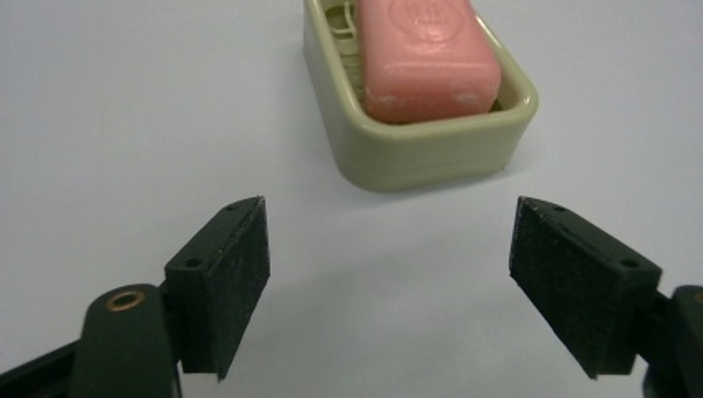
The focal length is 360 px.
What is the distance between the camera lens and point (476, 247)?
0.484 feet

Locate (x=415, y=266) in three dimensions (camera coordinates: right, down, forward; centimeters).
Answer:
(2.5, 2.6, 14.2)

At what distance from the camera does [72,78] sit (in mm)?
188

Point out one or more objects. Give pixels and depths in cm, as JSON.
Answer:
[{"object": "smooth pink soap bar", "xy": [426, 57], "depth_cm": 14.0}, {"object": "glossy cream plastic dish", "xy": [431, 153], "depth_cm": 14.5}]

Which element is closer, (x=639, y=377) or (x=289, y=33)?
(x=639, y=377)

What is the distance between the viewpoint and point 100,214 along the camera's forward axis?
0.480 ft

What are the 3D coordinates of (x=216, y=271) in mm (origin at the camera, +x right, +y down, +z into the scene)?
(-26, 14, 68)

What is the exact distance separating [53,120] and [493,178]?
0.211 m

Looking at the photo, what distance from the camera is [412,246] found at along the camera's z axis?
146mm

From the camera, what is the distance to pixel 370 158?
5.69 inches

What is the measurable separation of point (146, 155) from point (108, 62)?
2.95 inches

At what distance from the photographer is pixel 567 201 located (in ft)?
0.533

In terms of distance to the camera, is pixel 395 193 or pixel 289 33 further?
pixel 289 33

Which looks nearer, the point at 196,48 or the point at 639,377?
the point at 639,377

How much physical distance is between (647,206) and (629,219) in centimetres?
1.4

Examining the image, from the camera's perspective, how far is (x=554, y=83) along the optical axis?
20.7cm

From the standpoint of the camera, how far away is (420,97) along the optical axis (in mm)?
142

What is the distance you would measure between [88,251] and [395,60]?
5.49 inches
